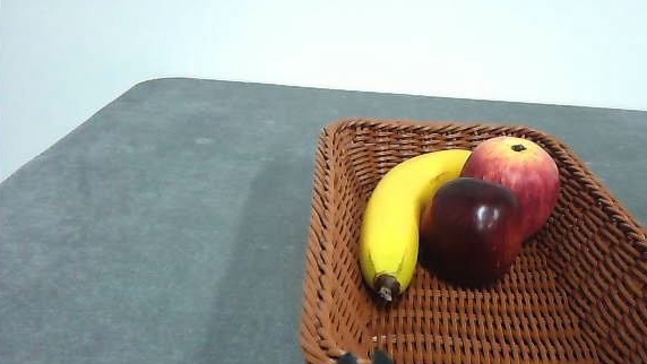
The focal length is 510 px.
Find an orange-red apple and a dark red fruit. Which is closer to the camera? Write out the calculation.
Orange-red apple: pixel (518, 175), depth ≈ 33.9 cm
Dark red fruit: pixel (472, 228), depth ≈ 30.4 cm
Comparison: 30.4 < 33.9
Closer to the camera: dark red fruit
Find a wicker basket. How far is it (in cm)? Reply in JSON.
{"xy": [629, 301], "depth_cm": 28.1}
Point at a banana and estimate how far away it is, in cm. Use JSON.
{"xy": [395, 215], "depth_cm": 32.5}
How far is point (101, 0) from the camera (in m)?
0.647
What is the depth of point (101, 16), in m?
0.657
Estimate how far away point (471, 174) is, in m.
0.358
